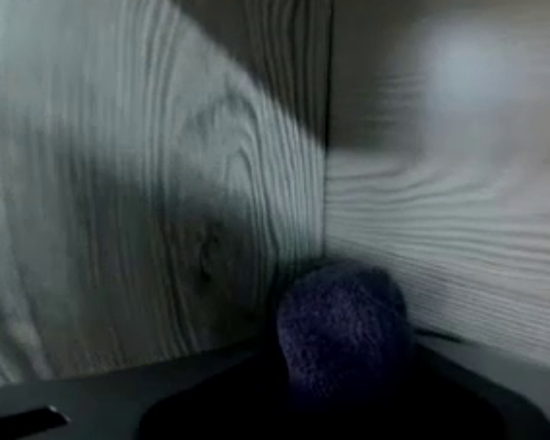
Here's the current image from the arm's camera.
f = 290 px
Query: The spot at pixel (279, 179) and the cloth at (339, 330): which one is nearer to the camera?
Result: cloth at (339, 330)
